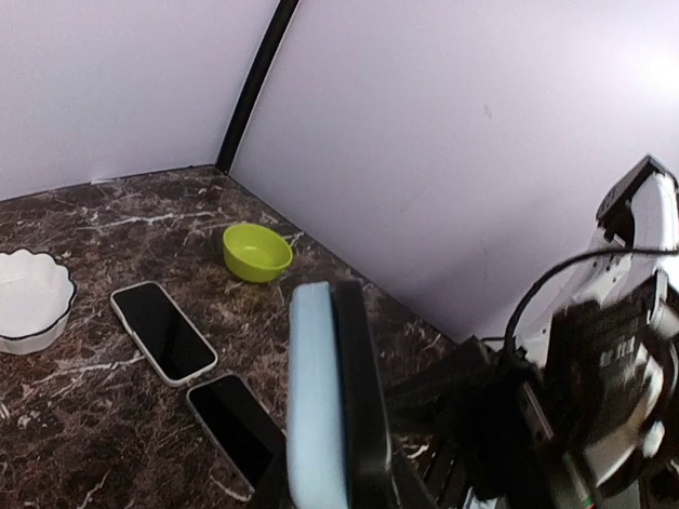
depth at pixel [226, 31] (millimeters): 654
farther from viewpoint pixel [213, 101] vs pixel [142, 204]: pixel [213, 101]
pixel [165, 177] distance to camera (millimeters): 701
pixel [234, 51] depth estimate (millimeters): 709
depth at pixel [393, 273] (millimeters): 779
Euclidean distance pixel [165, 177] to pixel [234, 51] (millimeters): 315
